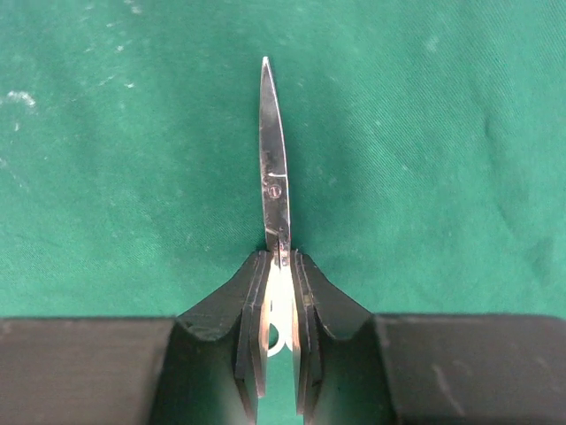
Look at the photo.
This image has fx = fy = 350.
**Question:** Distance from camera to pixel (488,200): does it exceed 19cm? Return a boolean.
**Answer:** false

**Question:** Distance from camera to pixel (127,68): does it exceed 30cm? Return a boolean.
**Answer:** false

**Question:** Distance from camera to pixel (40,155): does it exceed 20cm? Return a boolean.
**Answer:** false

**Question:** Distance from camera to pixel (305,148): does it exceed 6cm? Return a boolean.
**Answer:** true

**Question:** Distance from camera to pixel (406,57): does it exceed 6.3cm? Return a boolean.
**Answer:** true

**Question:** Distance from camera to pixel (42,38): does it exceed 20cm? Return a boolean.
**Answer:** false

